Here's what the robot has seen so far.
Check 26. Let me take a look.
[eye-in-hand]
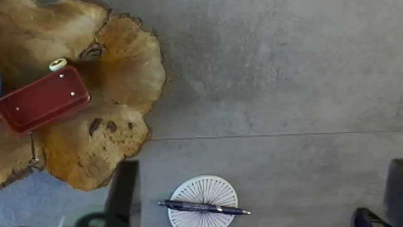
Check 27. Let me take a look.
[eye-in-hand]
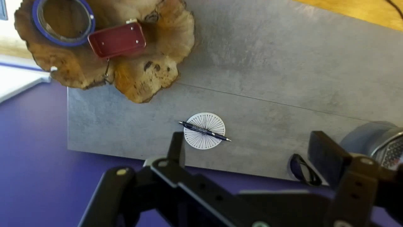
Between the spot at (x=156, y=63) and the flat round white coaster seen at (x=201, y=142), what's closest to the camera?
The spot at (x=156, y=63).
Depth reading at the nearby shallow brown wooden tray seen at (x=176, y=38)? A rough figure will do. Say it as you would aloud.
Eighteen inches.
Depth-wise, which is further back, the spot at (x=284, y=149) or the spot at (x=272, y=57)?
The spot at (x=284, y=149).
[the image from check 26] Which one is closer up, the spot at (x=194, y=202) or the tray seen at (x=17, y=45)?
The tray seen at (x=17, y=45).
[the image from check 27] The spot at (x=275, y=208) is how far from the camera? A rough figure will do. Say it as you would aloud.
Three inches.
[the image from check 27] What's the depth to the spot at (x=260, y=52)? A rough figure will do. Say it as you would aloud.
Twenty inches.
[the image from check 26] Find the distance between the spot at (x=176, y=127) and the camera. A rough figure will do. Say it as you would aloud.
Twenty-four inches.
